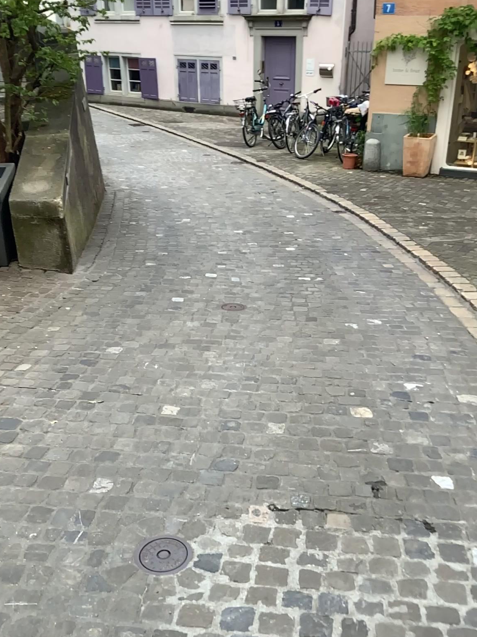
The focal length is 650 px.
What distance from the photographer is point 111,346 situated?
385cm

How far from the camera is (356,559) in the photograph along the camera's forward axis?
7.00 feet

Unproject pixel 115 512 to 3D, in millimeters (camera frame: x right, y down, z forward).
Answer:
(-446, 704, 2362)

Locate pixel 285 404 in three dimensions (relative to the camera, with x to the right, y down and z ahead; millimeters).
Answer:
(228, 421, 3197)

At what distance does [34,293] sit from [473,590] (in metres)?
3.70

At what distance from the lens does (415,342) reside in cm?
398

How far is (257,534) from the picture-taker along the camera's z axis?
225 cm

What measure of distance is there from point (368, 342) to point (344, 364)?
384mm

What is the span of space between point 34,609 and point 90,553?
271 millimetres

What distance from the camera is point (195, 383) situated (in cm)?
341

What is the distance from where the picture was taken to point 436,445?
2840 millimetres

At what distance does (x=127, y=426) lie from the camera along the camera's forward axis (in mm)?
2956

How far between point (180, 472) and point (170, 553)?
0.48 metres

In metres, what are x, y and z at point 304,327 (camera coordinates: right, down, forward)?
(0.42, 0.06, 4.23)

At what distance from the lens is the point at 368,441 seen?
2864 mm

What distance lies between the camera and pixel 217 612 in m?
1.92
